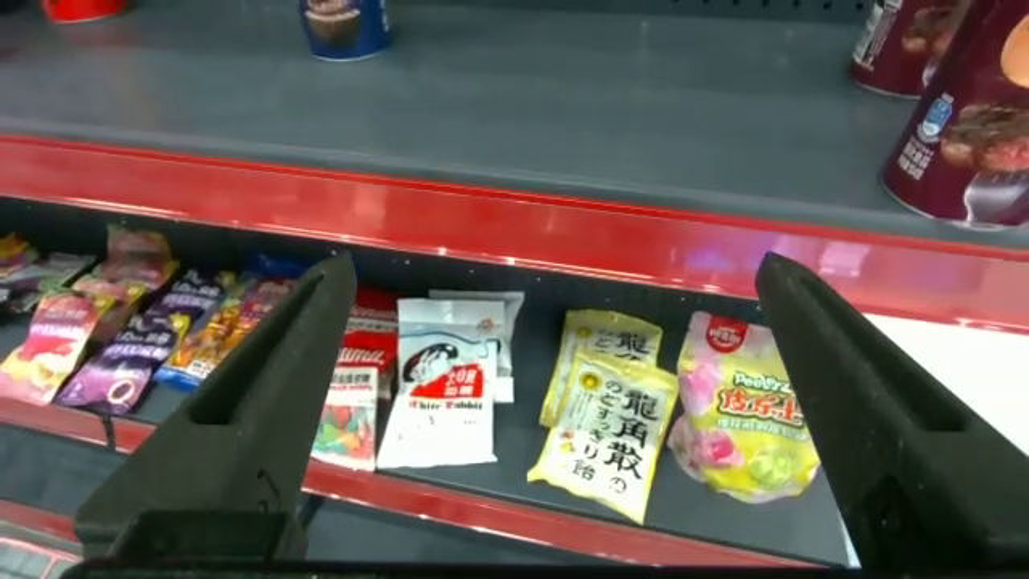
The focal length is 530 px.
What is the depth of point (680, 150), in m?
0.306
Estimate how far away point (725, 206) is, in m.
0.261
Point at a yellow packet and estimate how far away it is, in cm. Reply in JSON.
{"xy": [602, 449], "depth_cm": 60.8}
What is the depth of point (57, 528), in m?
1.005
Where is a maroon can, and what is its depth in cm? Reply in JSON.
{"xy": [906, 39], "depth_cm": 33.4}
